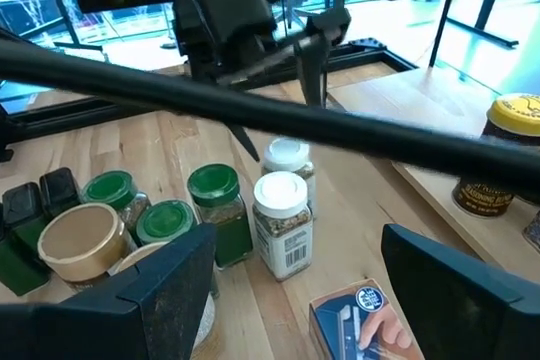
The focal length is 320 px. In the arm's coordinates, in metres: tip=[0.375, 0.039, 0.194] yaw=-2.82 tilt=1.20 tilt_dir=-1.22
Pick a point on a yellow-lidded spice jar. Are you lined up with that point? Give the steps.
Yellow-lidded spice jar: at (525, 115)
Going straight down, the gripper lands: below the picture
Error right in the picture: about 0.176 m
Error up in the picture: about 0.142 m
Picture right, in the arm's axes = (cos(yaw), sin(yaw)) = (cos(-2.82), sin(-2.82)) = (-0.949, -0.316)
Picture up, in the arm's axes = (-sin(yaw), cos(yaw)) = (0.316, -0.949)
Move = error right * picture right + error up * picture up = 0.176 * (-0.949, -0.316) + 0.142 * (0.316, -0.949) = (-0.122, -0.190) m
New position = tip + move = (0.375, 0.039) + (-0.122, -0.190) = (0.253, -0.151) m
Length of the move = sqrt((-0.122)^2 + (-0.190)^2) = 0.226 m
Lined up (within 0.02 m)? 0.226 >= 0.02, so no
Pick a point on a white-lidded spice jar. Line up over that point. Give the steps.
White-lidded spice jar: at (282, 216)
Going straight down, the gripper lands: below the picture
Error right in the picture: about -0.009 m
Error up in the picture: about 0.103 m
Picture right, in the arm's axes = (cos(yaw), sin(yaw)) = (cos(-2.82), sin(-2.82)) = (-0.949, -0.316)
Picture up, in the arm's axes = (-sin(yaw), cos(yaw)) = (0.316, -0.949)
Move = error right * picture right + error up * picture up = -0.009 * (-0.949, -0.316) + 0.103 * (0.316, -0.949) = (0.041, -0.095) m
New position = tip + move = (0.375, 0.039) + (0.041, -0.095) = (0.416, -0.056) m
Length of the move = sqrt(0.041^2 + (-0.095)^2) = 0.103 m
Lined up to begin with (within 0.02 m)? 0.103 >= 0.02, so no
